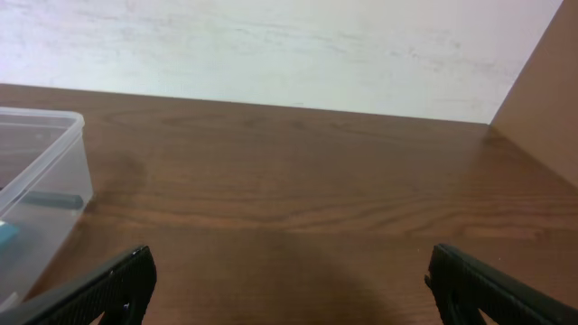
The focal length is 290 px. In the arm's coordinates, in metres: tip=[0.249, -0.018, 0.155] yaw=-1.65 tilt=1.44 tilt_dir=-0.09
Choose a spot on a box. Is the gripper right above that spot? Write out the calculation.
Box: at (45, 175)
Where the gripper would land: below the picture
Error right in the picture ≈ -0.191 m
Error up in the picture ≈ 0.131 m
Picture right, in the arm's axes = (cos(yaw), sin(yaw)) = (cos(-1.65), sin(-1.65)) = (-0.079, -0.997)
Picture up, in the arm's axes = (-sin(yaw), cos(yaw)) = (0.997, -0.079)
Move = error right × picture right + error up × picture up = -0.191 × (-0.079, -0.997) + 0.131 × (0.997, -0.079) = (0.146, 0.180) m
Target = tip + move = (0.249, -0.018) + (0.146, 0.180) = (0.395, 0.162) m
Distance to move = √(0.146² + 0.180²) = 0.232 m
Lined up (within 0.02 m)? 0.232 ≥ 0.02, so no
